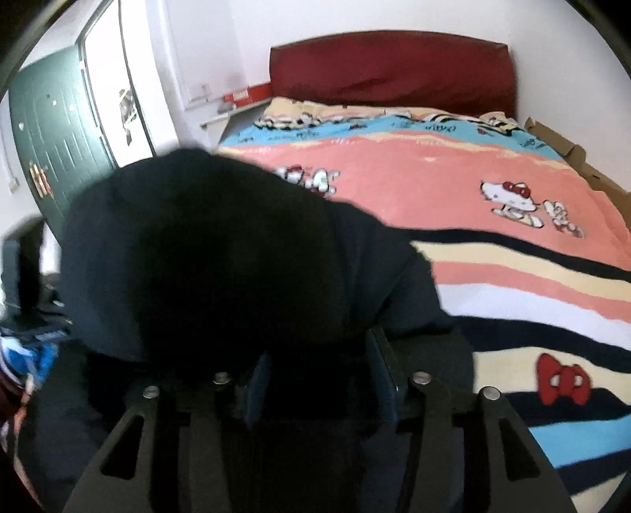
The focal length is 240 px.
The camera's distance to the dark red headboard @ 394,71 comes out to 92.5 cm.
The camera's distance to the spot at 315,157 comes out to 63.0 cm.
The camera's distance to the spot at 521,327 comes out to 18.1 cm.
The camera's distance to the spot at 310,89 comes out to 112.6 cm.
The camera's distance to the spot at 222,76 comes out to 108.8 cm.
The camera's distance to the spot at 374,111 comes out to 102.2 cm.
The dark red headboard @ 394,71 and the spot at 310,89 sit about 49.4 cm from each other.
